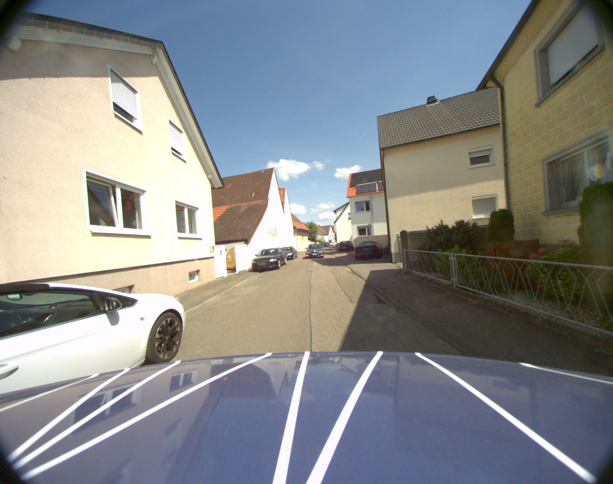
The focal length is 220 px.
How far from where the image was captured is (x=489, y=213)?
425 inches

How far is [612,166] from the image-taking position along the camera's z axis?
3.94 metres

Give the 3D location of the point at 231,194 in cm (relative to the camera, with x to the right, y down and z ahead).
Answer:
(-860, -563, 2432)

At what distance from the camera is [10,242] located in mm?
3543

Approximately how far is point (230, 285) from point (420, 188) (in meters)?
11.0

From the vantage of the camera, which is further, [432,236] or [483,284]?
[432,236]

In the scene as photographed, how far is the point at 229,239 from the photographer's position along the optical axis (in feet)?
51.7

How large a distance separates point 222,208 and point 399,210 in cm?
1786

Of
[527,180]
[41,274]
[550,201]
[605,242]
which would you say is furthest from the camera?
[527,180]

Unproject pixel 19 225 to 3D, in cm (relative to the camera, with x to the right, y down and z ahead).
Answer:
(-492, -32, 367)

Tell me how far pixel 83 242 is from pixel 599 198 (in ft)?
31.2

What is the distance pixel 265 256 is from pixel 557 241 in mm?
14284

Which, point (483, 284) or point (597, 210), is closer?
point (597, 210)

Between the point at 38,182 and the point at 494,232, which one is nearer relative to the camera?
the point at 38,182

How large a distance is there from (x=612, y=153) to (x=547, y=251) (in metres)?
2.58

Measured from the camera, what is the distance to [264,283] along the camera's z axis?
32.8ft

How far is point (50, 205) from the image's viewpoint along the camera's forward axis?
13.6 ft

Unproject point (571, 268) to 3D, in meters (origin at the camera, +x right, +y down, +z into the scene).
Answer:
(4.67, 0.43, 3.81)

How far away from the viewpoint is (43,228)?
3999 mm

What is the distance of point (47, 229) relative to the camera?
4.05 meters

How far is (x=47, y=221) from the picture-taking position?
406cm

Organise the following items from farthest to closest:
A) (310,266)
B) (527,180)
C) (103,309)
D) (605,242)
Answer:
(310,266) > (527,180) > (605,242) > (103,309)

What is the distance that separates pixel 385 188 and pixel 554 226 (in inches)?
316
